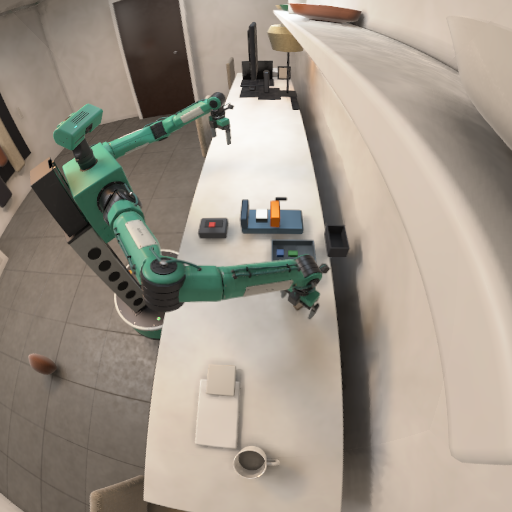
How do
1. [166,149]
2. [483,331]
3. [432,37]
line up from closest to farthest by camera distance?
[483,331], [432,37], [166,149]

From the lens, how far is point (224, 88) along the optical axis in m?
3.37

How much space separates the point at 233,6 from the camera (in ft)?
7.46

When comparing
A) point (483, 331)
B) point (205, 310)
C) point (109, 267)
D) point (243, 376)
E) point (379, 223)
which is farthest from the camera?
point (109, 267)

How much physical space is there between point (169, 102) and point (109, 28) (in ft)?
5.52

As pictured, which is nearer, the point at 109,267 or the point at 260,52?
the point at 109,267

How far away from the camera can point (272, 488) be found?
1.773 feet

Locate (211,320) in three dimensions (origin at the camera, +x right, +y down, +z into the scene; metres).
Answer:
(-0.155, 0.225, 0.868)

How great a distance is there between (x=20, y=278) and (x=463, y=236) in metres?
3.13

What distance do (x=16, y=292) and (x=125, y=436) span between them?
1.89 m

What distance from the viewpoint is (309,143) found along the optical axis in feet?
7.42

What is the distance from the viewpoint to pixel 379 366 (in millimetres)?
746

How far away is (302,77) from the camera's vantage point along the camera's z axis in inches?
94.55

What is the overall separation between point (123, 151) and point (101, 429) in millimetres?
1693

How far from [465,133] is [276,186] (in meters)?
1.18

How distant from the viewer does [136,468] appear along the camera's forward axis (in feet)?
3.53

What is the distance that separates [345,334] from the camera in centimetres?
117.2

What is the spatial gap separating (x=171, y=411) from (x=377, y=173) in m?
1.06

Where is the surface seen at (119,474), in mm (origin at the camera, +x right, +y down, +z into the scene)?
(-857, 1372, 1034)

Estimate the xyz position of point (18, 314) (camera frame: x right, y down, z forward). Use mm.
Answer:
(-2257, 556, 1657)

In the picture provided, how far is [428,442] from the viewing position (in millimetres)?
387

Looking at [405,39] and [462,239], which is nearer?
[462,239]

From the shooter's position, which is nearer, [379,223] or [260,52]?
[379,223]
